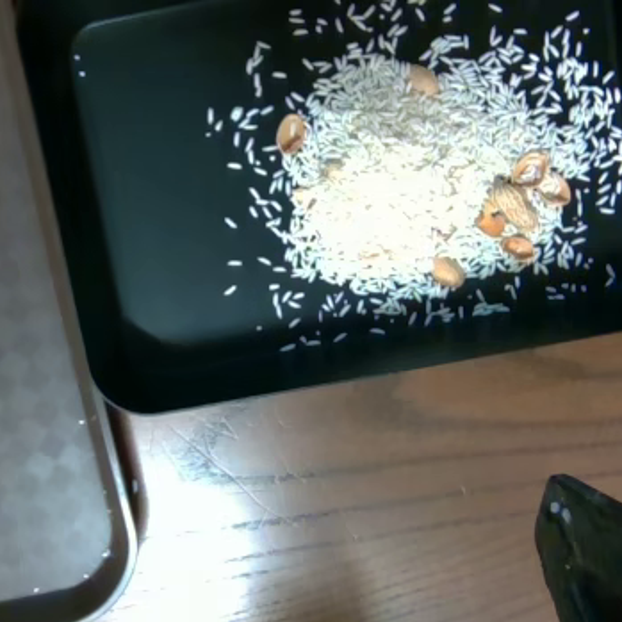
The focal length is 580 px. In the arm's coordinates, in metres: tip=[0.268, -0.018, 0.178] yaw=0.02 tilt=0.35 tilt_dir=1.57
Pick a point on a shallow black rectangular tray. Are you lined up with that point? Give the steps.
Shallow black rectangular tray: pixel (141, 303)
Where the gripper would land: (240, 357)
Offset right in the image ≈ -0.048 m
Offset up in the image ≈ 0.026 m
Image right, in the arm's axes = (cos(yaw), sin(yaw)) = (cos(0.02), sin(0.02)) = (1.000, 0.020)
Image up, in the arm's axes = (-sin(yaw), cos(yaw)) = (-0.020, 1.000)
Move = offset right * image right + offset up * image up = -0.048 * (1.000, 0.020) + 0.026 * (-0.020, 1.000) = (-0.049, 0.025) m
Goal = tip + move = (0.268, -0.018) + (-0.049, 0.025) = (0.219, 0.007) m
Length of the move = sqrt((-0.049)^2 + 0.025^2) = 0.055 m
Lined up (within 0.02 m)? 0.055 >= 0.02, so no
